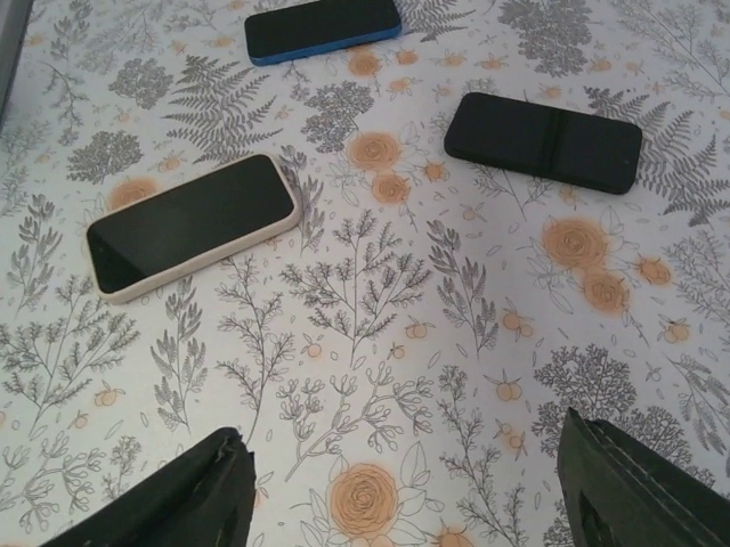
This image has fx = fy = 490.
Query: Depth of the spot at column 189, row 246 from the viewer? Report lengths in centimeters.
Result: Somewhere near 35.9 centimeters.
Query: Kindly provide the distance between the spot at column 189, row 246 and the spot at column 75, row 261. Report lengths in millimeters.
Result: Around 93 millimeters.
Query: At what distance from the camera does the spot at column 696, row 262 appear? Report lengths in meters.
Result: About 0.319 meters.
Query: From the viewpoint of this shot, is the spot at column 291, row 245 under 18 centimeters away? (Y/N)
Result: N
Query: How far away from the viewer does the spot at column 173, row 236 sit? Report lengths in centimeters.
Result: Approximately 36.5 centimeters.
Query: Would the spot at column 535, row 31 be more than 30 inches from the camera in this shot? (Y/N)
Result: N
